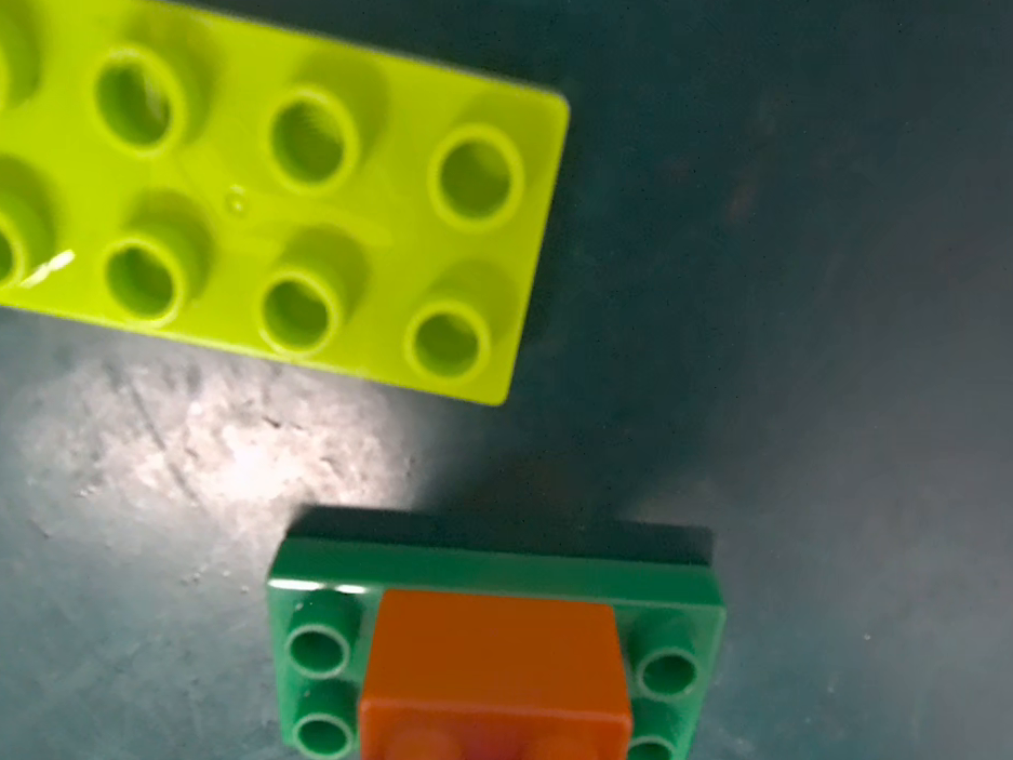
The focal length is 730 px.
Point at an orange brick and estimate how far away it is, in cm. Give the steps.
Position in the image: (493, 694)
Edges: (363, 686), (626, 690)
Apparent size = sqrt((626 - 363)^2 + (690 - 686)^2) = 263 px
Real size ≈ 3.1 cm
Depth = focal length * real size / apparent size = 730 * 3.1 / 263 = 8.6 cm
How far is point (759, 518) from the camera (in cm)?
10.4
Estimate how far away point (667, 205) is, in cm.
8.4
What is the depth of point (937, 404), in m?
0.095
